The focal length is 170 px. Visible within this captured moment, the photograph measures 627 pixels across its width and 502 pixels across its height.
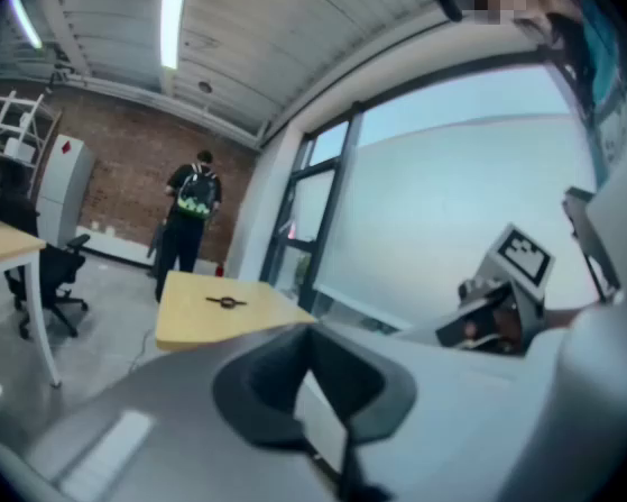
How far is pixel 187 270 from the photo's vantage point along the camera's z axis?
5.296 ft

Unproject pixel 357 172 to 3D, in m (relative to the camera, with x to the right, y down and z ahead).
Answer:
(0.385, -0.676, 1.354)

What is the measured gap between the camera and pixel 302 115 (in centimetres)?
177.5

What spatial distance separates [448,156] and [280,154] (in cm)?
187.5

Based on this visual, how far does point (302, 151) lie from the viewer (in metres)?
2.133

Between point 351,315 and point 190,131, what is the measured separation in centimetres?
349.3

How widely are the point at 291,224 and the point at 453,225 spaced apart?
173.6 centimetres

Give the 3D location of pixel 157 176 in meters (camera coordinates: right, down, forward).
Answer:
(-2.473, -1.138, 1.930)

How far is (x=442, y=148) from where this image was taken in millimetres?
795

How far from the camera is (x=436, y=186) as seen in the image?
0.819m

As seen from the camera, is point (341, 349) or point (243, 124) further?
point (243, 124)

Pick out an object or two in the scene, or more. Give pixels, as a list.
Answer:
- person [190,216]

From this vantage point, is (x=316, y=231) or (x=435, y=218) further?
(x=316, y=231)

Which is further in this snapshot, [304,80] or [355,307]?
[304,80]

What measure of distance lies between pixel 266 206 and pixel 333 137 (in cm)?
120.5

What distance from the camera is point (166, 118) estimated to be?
172.6cm

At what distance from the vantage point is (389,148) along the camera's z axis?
3.665 ft

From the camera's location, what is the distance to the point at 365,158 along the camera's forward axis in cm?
130.3
